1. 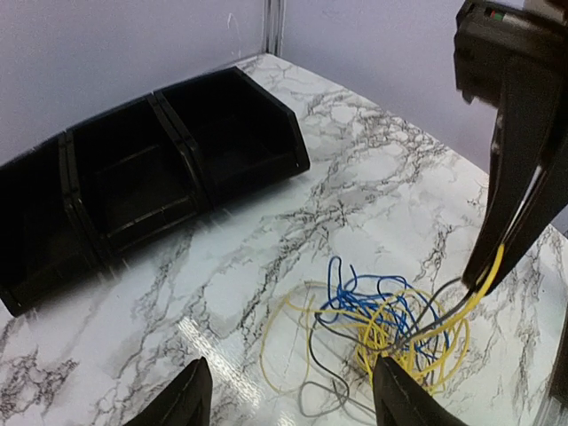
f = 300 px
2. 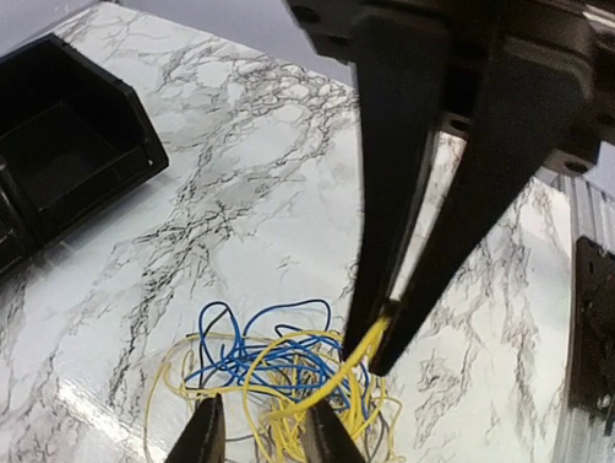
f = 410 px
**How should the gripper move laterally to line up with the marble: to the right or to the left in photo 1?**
right

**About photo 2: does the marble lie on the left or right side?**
left

